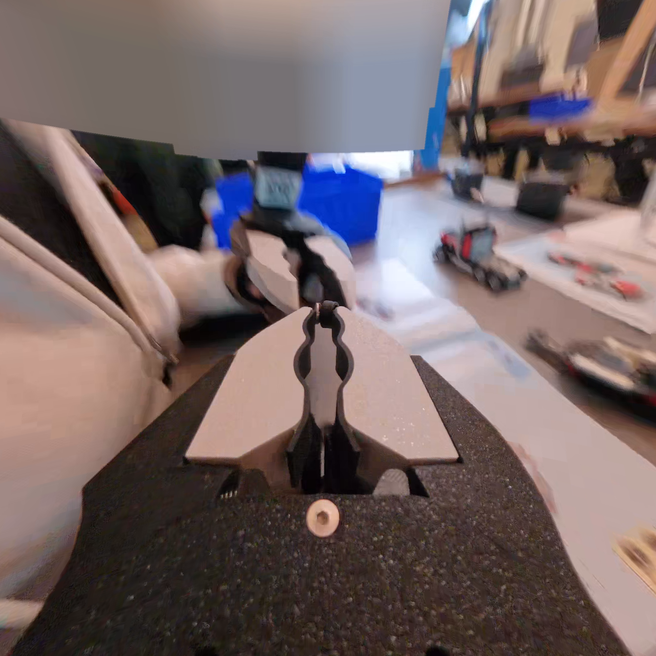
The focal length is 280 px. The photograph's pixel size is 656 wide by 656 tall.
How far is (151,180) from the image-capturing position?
68.8cm

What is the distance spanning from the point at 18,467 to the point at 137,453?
8.9cm

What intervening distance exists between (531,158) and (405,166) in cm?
181.3

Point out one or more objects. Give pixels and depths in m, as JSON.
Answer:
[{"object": "small wheel", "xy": [326, 306], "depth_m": 0.135}, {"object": "finished truck", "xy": [479, 262], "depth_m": 0.361}]

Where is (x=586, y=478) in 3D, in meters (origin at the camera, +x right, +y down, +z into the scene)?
(0.160, 0.093, 0.170)

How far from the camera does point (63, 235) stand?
0.19 metres

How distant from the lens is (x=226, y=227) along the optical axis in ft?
1.40

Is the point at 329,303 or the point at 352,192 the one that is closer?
the point at 329,303

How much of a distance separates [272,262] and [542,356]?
0.25m

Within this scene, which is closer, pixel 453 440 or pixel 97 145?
pixel 453 440

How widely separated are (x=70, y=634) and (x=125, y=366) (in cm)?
19.7

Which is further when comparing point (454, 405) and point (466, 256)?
point (466, 256)

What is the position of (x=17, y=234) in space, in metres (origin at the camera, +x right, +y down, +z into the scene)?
(-0.163, -0.049, 0.145)

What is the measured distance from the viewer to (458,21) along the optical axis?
67.9 centimetres

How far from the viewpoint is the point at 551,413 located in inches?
8.10

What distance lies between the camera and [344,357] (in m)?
0.10

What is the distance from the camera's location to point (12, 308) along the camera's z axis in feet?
0.46

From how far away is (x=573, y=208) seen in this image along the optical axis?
1.698 ft
